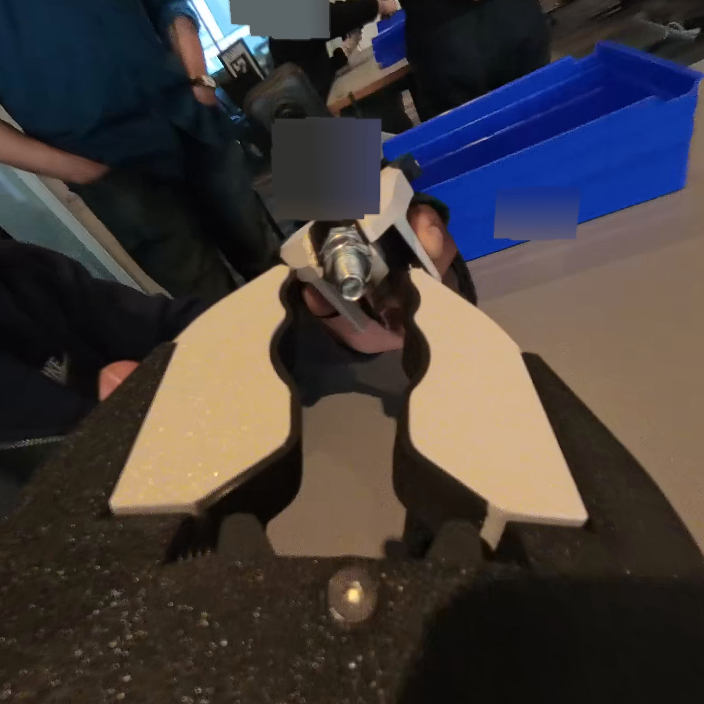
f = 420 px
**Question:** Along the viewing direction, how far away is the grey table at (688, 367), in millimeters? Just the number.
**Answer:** 273

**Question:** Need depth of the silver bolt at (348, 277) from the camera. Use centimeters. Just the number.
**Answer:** 13.0

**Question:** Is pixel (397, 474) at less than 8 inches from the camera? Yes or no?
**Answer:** yes

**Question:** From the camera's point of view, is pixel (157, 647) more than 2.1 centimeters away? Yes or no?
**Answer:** yes

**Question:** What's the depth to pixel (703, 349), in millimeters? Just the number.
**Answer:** 276

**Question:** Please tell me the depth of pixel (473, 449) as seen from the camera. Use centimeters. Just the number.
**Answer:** 7.5

